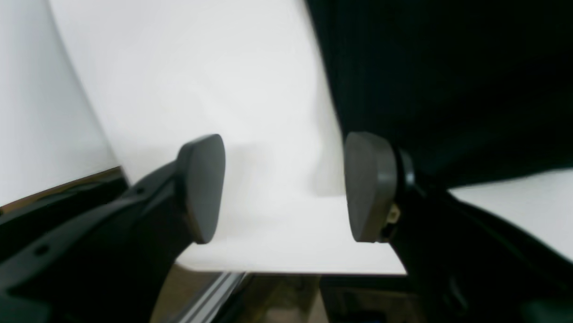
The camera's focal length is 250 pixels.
> Has the surface at (547, 197) got more than 22 centimeters of space between it and the camera?
no
> How much farther from the viewer is the surface at (518, 216) than the surface at (155, 260)? Give it in cm. No need to be exact.
about 8 centimeters
> Estimate the real-world distance between the surface at (518, 216) and the surface at (162, 142). Give it in cm. No need to be exact.
about 31 centimeters
> quick q: the surface at (162, 142) farther from cam than the surface at (218, 79)?
yes
> Please estimate how far the surface at (547, 197) lies from the surface at (246, 230). Give it in cm. No need to be exact.
about 23 centimeters
> depth from camera for the surface at (285, 92)
Give it in cm. No need to be exact.
about 19 centimeters
> the camera and the surface at (246, 230) less than 10 centimeters apart?
no
